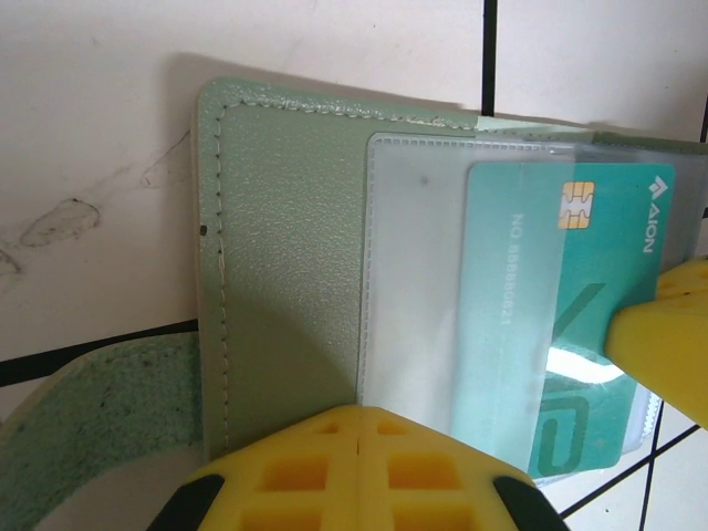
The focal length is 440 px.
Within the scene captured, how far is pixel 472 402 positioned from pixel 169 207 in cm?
8.2

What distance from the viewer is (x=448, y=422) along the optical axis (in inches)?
4.15

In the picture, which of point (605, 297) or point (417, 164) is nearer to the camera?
point (417, 164)

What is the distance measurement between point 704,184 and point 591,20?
2.82 inches

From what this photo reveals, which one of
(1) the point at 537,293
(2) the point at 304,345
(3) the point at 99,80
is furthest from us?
(1) the point at 537,293

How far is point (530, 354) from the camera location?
0.109m

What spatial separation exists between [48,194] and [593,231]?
11.0 cm

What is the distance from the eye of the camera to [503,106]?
9.9cm

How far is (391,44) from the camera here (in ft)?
0.270

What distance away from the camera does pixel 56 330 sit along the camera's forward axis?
2.58 inches

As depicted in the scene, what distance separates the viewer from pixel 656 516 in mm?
194

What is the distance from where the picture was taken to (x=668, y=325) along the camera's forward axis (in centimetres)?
10.1

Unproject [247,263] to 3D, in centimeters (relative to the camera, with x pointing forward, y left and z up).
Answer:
(7.4, 1.8, 0.1)

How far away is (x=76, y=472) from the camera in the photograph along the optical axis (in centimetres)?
6.9

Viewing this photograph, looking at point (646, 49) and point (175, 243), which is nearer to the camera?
point (175, 243)

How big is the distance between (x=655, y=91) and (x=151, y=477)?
161mm

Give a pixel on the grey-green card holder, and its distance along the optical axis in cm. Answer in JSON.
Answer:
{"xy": [289, 254], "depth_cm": 7.7}

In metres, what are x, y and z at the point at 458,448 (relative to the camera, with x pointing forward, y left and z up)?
(0.072, -0.018, -0.030)

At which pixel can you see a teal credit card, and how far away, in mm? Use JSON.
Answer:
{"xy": [597, 278], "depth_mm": 109}
